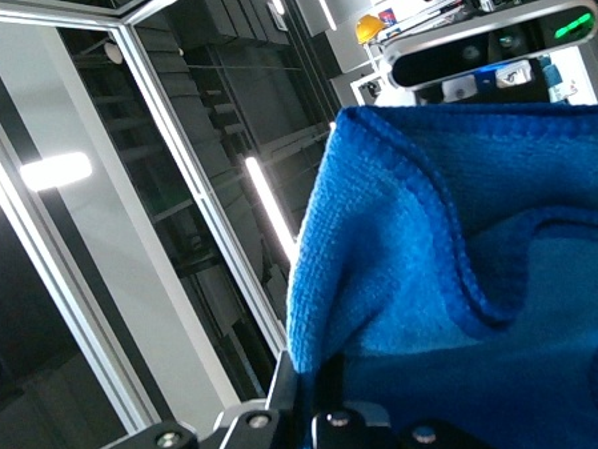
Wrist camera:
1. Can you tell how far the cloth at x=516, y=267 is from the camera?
The cloth at x=516, y=267 sits about 0.124 m away.
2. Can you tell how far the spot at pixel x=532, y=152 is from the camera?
The spot at pixel x=532, y=152 sits about 0.121 m away.
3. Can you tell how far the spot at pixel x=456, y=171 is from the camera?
The spot at pixel x=456, y=171 sits about 0.124 m away.
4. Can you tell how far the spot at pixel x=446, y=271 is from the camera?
The spot at pixel x=446, y=271 sits about 0.122 m away.
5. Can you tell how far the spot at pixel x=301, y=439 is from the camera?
The spot at pixel x=301, y=439 sits about 0.140 m away.
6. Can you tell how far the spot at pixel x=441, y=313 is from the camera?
The spot at pixel x=441, y=313 sits about 0.129 m away.
